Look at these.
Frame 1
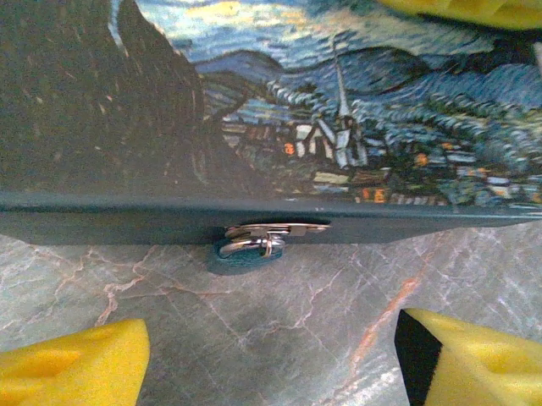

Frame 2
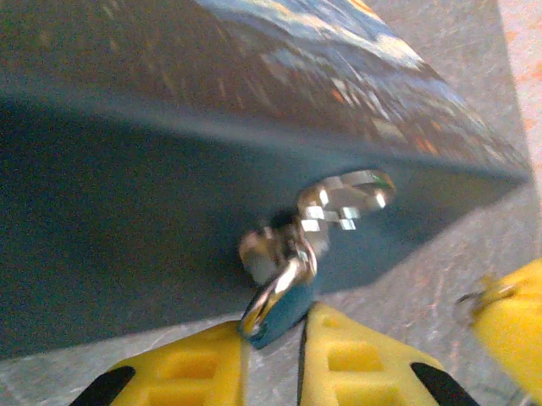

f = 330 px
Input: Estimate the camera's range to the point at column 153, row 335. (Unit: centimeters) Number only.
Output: 15.4
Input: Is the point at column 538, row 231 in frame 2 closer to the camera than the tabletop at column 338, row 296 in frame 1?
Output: no
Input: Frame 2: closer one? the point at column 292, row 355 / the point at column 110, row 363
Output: point at column 110, row 363
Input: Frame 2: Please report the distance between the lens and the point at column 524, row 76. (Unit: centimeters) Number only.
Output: 52.5
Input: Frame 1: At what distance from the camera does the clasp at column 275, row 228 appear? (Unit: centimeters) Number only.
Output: 8.9
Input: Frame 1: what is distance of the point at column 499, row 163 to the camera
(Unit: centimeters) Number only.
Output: 9.2
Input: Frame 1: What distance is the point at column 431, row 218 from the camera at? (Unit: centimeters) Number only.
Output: 8.6
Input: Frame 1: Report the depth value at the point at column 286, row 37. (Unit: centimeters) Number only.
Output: 8.1
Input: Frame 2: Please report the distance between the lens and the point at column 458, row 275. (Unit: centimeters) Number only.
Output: 32.3
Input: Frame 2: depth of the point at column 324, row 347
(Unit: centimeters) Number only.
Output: 7.0
